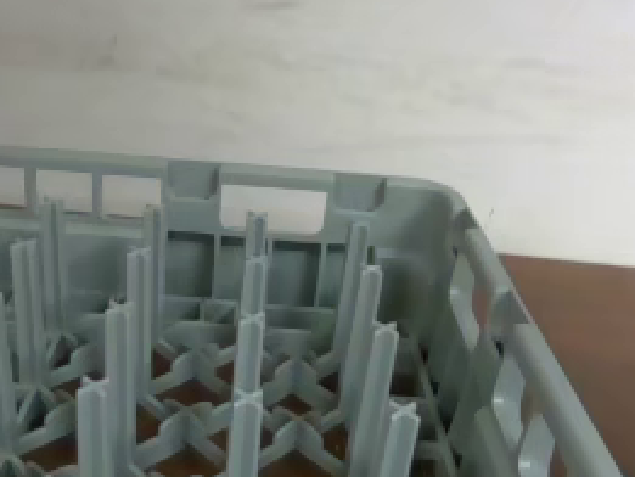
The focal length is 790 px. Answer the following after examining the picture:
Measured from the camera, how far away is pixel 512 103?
0.601 meters

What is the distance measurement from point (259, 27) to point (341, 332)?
25.2 centimetres

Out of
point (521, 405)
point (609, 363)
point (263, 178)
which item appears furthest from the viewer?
point (609, 363)

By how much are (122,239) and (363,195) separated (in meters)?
0.144

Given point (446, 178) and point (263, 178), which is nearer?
point (263, 178)

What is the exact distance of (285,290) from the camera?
485 millimetres

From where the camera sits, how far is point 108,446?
272mm

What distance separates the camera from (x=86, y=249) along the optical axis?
46.4 centimetres

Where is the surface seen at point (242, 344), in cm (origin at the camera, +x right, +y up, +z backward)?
(-3.7, -5.2, -38.1)

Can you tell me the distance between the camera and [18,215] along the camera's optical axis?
461 mm

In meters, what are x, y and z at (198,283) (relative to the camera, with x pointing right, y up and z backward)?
(-0.074, -0.028, -0.479)

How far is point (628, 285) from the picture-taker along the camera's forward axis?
0.614m

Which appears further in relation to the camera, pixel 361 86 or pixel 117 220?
pixel 361 86

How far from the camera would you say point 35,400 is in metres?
0.372

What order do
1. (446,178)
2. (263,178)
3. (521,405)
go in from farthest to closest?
(446,178), (263,178), (521,405)

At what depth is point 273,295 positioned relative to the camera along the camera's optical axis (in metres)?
0.486

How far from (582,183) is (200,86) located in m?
0.296

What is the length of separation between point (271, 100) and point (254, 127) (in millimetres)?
24

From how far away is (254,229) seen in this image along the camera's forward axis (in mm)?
428

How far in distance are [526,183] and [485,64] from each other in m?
0.097

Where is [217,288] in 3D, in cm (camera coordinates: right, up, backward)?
(-6.2, -3.1, -48.0)

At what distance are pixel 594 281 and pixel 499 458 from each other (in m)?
0.339
